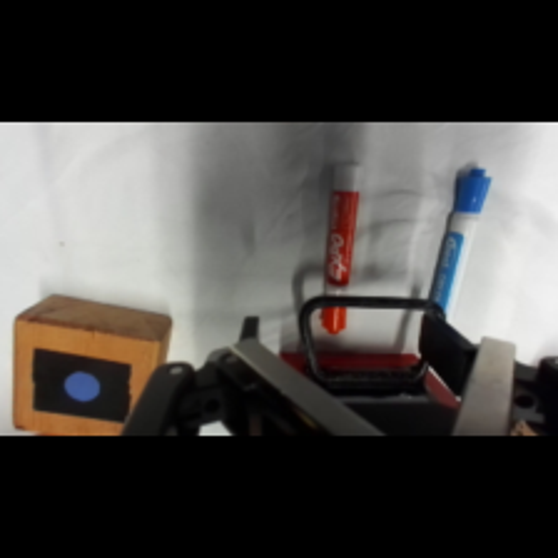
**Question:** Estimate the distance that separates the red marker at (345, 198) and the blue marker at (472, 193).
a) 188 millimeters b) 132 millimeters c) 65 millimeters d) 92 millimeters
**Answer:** d

